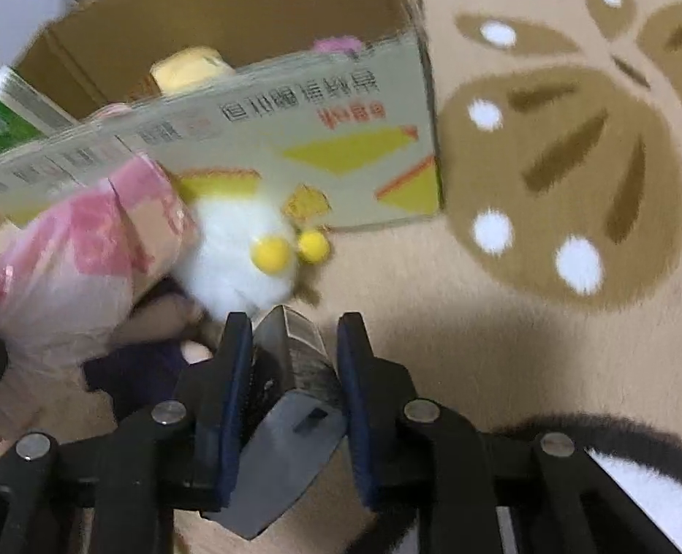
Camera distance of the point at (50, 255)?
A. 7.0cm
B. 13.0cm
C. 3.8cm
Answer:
B
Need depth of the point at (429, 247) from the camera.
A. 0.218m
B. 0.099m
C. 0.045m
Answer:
A
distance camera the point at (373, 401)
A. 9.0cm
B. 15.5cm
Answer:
A
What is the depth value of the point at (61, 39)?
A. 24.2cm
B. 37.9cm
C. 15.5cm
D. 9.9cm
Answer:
A
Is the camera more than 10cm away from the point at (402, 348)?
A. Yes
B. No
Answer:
A
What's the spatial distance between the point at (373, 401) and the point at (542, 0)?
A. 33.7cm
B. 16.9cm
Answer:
A
